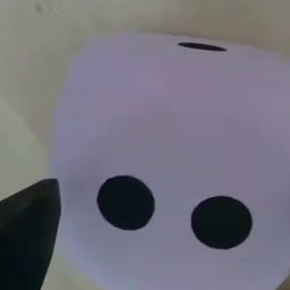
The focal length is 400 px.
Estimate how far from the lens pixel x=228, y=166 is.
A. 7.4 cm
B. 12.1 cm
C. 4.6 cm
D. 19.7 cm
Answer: B
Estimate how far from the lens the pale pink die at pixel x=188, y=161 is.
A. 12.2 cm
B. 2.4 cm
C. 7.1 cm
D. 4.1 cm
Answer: A
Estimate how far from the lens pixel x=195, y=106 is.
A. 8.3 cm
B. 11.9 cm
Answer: B
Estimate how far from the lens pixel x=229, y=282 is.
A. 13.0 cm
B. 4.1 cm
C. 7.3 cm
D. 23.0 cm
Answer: A
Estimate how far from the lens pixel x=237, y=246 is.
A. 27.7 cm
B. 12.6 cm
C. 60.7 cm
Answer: B
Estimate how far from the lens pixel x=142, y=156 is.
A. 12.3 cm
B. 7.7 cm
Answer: A
